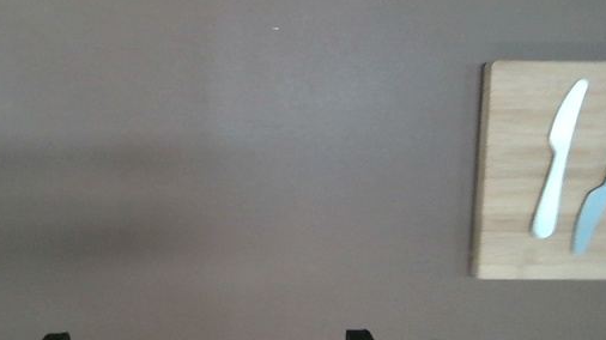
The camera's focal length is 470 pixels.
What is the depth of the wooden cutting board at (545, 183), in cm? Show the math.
Real span ≈ 23.5 cm
Opposite edges: (545, 62), (545, 278)
Span in pixels = 278 − 62 = 216 px
Distance = focal length × real span ÷ span in pixels = 470 × 23.5 ÷ 216 = 51.1 cm
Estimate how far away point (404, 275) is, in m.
0.518
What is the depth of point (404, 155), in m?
0.506
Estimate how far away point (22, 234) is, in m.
0.502
